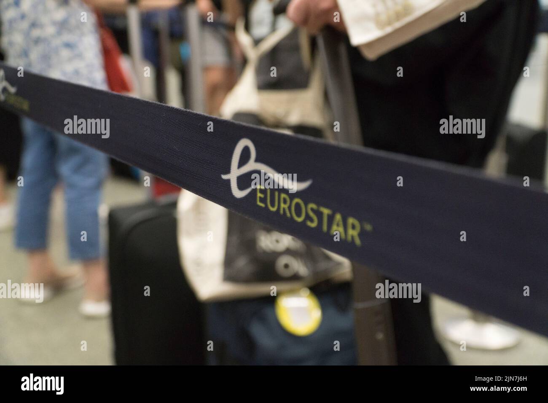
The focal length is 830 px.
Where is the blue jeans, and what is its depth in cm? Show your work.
Pixel: (76, 187)
Endpoints: (49, 130), (71, 258)
Span in the image = √((71 − 49)² + (258 − 130)²) = 130 px
Real span ≈ 45.2 cm
Distance from the camera = focal length × real span / span in the image = 830 × 45.2 / 130 = 288.6 cm
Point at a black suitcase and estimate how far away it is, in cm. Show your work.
Pixel: (166, 283)
Endpoints: (135, 205), (165, 364)
Span in the image = √((165 − 135)² + (364 − 205)²) = 162 px
Real span ≈ 43.7 cm
Distance from the camera = focal length × real span / span in the image = 830 × 43.7 / 162 = 223.9 cm
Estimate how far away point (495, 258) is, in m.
1.230
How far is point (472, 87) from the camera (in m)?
1.797
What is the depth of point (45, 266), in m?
3.088
